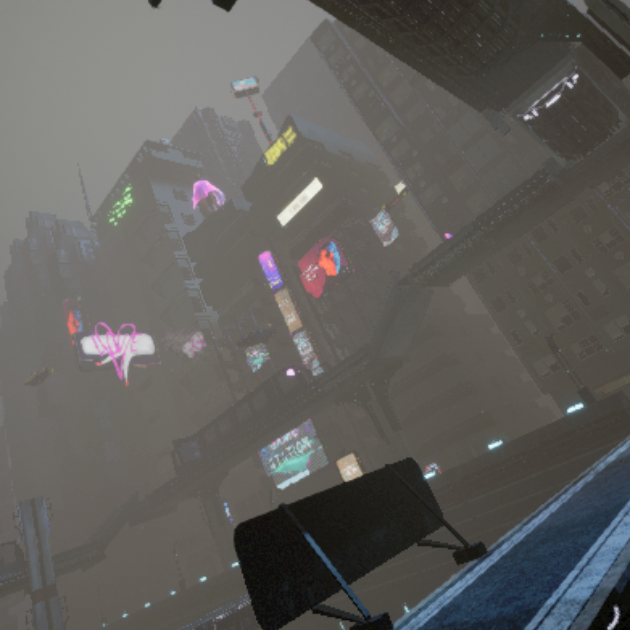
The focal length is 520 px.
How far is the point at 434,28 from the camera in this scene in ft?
61.9

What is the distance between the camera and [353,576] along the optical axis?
13497mm

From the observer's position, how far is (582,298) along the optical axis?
41763 mm

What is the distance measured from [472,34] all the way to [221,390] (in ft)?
212

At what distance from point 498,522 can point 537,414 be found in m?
24.1

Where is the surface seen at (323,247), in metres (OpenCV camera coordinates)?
(0.70, -7.75, 56.70)

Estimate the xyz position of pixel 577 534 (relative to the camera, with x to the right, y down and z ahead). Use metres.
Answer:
(5.54, 4.55, 12.36)

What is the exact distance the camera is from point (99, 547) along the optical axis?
56431 millimetres

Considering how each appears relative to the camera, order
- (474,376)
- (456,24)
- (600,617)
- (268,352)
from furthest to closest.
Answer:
(268,352), (474,376), (456,24), (600,617)

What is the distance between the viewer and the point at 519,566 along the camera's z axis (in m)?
11.8

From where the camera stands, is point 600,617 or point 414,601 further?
point 414,601

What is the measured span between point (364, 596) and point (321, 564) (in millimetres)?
33948

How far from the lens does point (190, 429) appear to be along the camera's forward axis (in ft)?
269

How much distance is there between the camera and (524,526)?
16.6 meters

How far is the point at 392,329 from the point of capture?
42.7 metres

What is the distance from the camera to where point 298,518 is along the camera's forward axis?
43.3ft

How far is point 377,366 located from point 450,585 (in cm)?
3193

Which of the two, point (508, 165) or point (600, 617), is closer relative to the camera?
point (600, 617)

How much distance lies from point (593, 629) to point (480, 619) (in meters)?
2.64

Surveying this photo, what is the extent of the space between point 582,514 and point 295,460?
162 ft

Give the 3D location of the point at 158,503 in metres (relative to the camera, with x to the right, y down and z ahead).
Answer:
(-18.56, 21.51, 62.69)

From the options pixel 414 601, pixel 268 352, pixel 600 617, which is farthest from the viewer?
pixel 268 352

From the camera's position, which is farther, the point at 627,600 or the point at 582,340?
the point at 582,340
